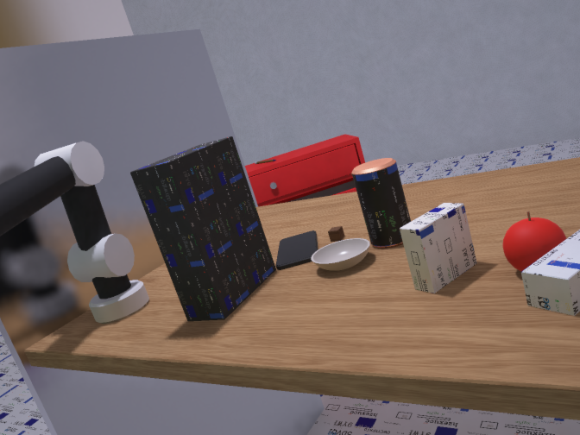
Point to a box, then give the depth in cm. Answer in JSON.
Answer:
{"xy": [206, 228], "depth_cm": 66.4}

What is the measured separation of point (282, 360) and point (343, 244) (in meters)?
0.276

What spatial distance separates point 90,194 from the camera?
77.7 centimetres

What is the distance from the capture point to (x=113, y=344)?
2.310 ft

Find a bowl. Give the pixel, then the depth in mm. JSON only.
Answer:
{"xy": [340, 254], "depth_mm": 758}

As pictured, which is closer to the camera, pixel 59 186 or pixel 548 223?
pixel 548 223

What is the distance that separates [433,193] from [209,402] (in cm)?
64.7

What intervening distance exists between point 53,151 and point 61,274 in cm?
21.6

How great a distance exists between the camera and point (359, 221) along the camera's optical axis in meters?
0.911

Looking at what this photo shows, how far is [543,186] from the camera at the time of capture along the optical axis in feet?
2.599

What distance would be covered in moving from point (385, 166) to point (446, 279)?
201mm

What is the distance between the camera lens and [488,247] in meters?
0.637

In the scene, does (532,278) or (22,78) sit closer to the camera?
(532,278)

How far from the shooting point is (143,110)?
1037mm

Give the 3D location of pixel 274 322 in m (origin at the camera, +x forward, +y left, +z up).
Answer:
(0.618, 0.019, -0.128)

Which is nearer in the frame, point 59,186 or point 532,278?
point 532,278

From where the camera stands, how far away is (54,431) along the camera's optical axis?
2.694ft

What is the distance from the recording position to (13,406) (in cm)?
210.2

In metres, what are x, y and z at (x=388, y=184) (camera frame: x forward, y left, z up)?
(0.711, -0.140, 0.047)

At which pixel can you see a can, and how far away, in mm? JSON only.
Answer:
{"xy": [381, 201], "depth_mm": 716}
